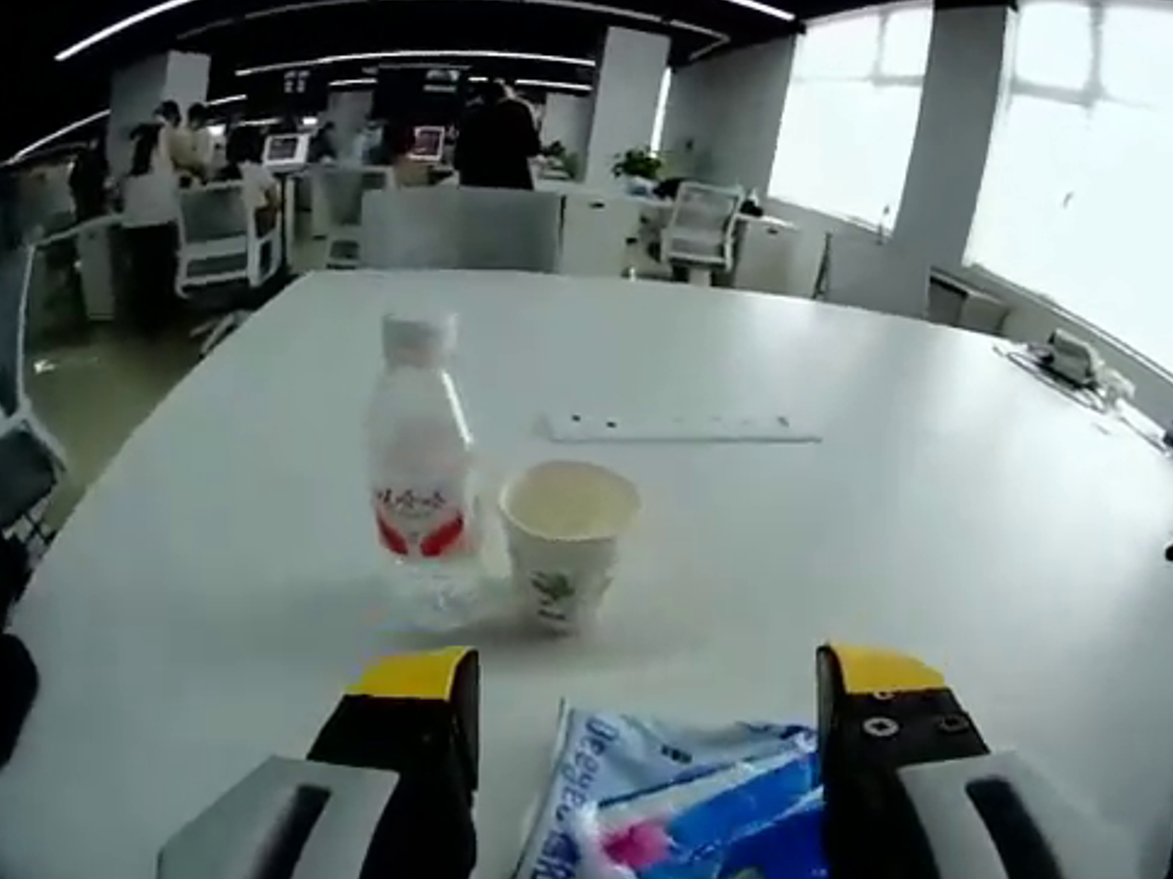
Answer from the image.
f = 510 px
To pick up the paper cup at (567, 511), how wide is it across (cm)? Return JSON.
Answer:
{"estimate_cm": 5.6}
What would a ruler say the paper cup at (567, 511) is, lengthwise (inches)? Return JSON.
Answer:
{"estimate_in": 3.4}
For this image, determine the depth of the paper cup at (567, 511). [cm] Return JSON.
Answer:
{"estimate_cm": 28.0}
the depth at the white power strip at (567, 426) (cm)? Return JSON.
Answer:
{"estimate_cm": 47.3}
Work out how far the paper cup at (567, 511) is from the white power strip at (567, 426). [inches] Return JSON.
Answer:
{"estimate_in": 7.9}
